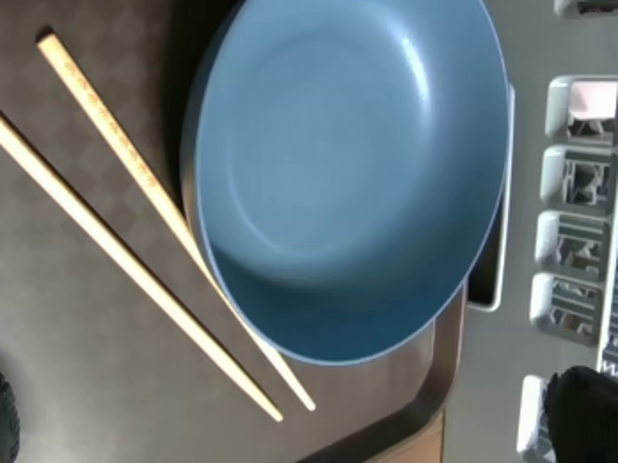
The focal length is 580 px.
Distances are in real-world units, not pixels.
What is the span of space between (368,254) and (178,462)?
14.9 centimetres

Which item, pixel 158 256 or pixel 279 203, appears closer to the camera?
pixel 158 256

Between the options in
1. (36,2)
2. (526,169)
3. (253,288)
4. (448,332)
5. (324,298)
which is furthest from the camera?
(448,332)

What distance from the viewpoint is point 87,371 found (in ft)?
0.81

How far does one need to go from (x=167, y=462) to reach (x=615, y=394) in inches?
9.78

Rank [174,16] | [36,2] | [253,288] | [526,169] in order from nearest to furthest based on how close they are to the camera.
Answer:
[36,2]
[174,16]
[253,288]
[526,169]

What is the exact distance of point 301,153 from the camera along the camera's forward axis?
0.974ft

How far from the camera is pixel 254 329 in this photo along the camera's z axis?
0.24m

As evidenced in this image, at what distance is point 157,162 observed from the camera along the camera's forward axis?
0.25 m

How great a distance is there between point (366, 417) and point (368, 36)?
0.23 m

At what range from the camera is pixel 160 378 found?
272 millimetres

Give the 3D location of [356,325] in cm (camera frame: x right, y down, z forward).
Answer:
(2.4, 4.8, 30.4)

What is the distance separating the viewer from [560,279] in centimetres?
36.4

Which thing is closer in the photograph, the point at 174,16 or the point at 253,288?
the point at 174,16

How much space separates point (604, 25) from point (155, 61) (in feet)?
0.78

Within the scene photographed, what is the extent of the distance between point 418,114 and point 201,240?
0.17 m

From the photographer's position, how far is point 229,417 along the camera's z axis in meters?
0.30

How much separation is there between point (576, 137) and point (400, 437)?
0.714 ft

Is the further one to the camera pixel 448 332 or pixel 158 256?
pixel 448 332

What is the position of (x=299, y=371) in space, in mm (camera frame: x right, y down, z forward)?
(-6, 78, 329)

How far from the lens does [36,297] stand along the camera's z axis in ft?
0.74

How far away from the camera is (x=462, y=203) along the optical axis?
0.34 meters

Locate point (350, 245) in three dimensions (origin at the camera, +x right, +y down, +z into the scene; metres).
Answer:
(0.023, 0.008, 0.331)
